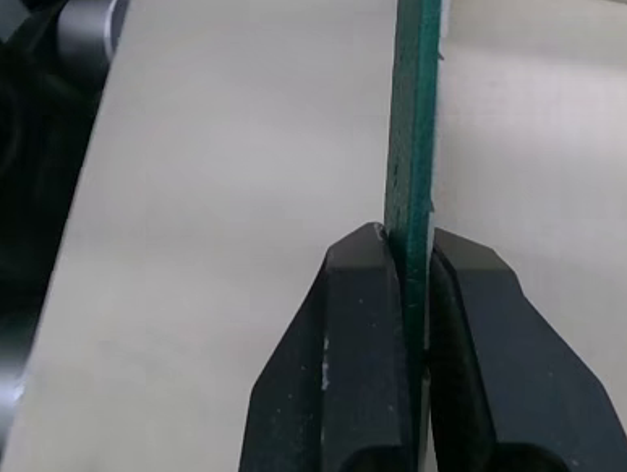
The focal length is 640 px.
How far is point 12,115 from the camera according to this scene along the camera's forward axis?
355mm

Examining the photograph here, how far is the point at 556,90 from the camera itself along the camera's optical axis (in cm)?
11.5

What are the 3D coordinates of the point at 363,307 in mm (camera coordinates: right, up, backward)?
(6, -8, -70)

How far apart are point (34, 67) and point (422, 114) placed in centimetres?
36.5

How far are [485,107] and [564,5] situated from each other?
0.027 m

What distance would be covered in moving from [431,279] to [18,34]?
0.444 m

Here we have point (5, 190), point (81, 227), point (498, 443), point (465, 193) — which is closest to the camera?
point (498, 443)

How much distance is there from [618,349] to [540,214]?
2.7 cm

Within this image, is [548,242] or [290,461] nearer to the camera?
[290,461]

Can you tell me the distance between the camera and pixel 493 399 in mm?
62

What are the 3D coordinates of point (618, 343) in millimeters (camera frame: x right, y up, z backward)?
(55, -19, -111)

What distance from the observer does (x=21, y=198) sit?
0.365 metres

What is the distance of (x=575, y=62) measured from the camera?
0.115 meters

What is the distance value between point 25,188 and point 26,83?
6.3 cm

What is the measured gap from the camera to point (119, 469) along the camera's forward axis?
9.33 inches

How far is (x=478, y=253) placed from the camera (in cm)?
7.9

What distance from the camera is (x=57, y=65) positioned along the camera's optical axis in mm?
435

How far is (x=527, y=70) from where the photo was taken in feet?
0.377

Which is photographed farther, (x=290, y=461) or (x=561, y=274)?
(x=561, y=274)

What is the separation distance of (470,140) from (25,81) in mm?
334

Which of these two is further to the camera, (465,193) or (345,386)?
(465,193)

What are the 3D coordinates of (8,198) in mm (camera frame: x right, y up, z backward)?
(-168, 21, -359)

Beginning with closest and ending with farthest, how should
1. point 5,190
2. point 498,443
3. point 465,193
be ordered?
1. point 498,443
2. point 465,193
3. point 5,190
